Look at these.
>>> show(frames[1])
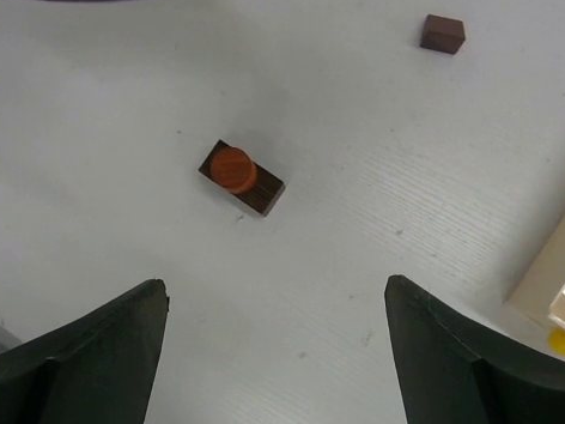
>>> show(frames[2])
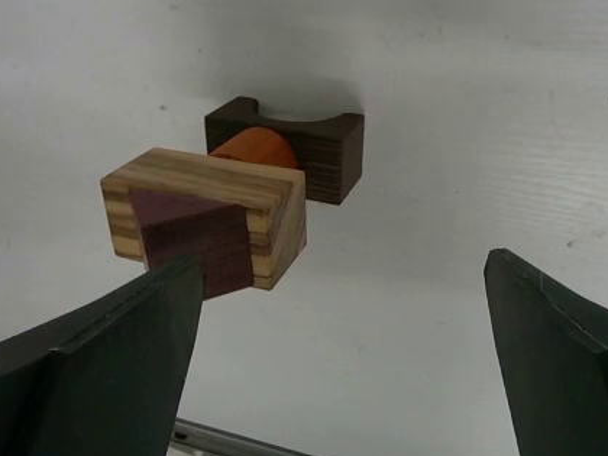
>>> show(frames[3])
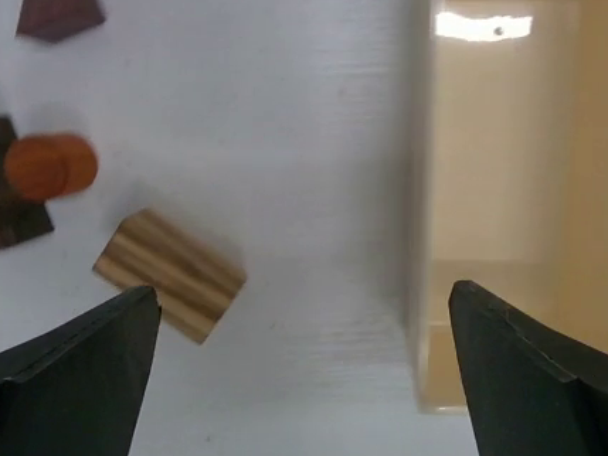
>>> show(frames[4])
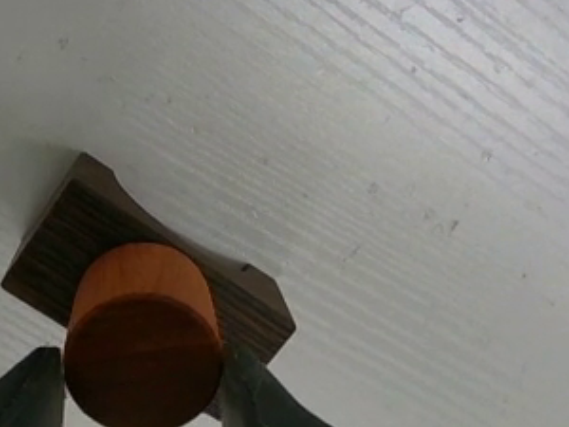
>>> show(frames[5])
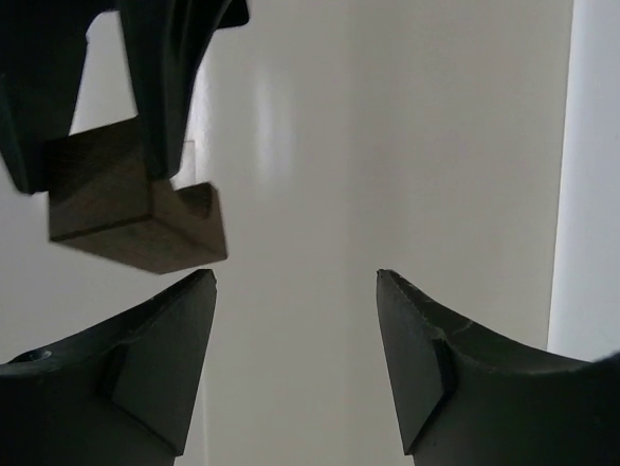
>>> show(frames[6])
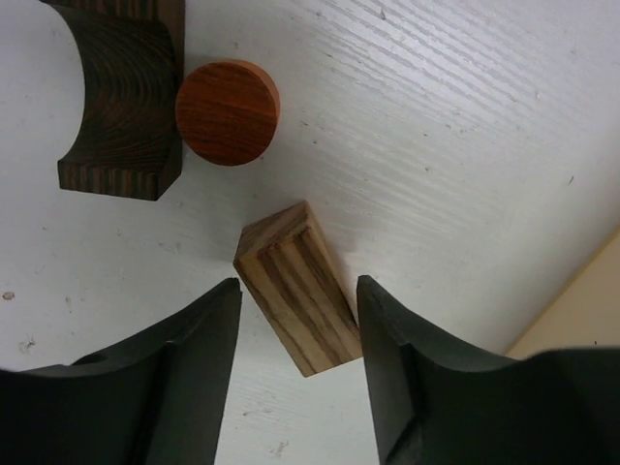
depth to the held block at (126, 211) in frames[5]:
108 mm.
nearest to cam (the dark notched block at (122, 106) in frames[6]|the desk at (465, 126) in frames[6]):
The dark notched block.
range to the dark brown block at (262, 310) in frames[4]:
164 mm.
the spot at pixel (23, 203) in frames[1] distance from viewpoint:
397 mm.
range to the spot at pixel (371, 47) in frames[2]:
218 mm.
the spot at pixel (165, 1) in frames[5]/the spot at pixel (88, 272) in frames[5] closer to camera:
The spot at pixel (165, 1) in frames[5].
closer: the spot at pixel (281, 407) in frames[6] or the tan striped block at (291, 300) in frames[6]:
The tan striped block at (291, 300) in frames[6].
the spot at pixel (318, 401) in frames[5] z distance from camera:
674 mm.
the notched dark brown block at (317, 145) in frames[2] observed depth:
216 mm.
